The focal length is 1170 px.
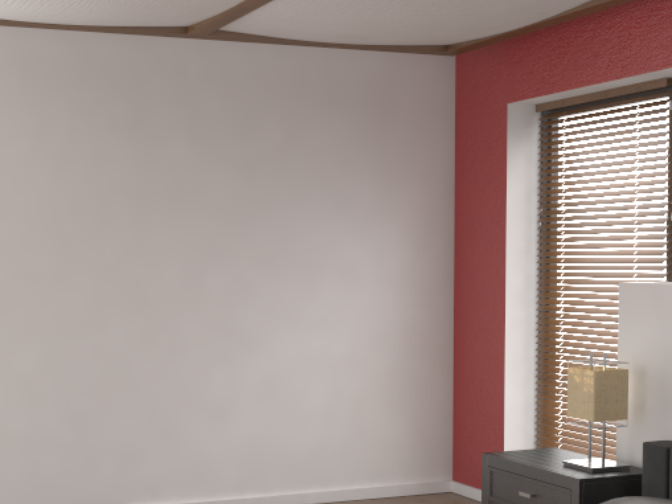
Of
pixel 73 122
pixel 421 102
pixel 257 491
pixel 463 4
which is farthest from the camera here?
pixel 421 102

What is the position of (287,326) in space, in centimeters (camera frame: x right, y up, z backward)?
(-26, -39, -618)

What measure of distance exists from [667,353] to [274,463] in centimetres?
217

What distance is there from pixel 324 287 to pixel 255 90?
1093 millimetres

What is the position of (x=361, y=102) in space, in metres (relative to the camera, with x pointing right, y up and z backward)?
(0.13, 0.79, -6.38)

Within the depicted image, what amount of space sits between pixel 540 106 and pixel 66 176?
2.44 metres

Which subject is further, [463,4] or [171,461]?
[171,461]

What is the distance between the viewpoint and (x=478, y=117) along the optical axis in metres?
6.43

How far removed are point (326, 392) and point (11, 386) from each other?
169 cm

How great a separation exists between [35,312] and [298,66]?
188 centimetres

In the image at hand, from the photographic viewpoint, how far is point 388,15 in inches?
198

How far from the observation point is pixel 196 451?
595 cm

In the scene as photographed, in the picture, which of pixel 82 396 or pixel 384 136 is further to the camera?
pixel 384 136

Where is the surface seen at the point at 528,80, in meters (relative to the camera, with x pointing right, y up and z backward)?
(0.95, 0.85, -6.03)

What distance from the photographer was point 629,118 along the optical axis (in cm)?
561

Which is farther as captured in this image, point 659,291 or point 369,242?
point 369,242

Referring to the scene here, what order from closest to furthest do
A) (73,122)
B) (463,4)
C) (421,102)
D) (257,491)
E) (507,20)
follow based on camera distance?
(463,4) < (507,20) < (73,122) < (257,491) < (421,102)

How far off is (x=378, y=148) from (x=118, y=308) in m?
1.68

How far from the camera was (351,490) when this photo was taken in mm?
6318

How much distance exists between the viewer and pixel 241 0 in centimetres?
487

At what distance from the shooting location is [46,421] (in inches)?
221

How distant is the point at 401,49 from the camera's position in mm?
6055

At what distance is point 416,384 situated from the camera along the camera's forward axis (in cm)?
652
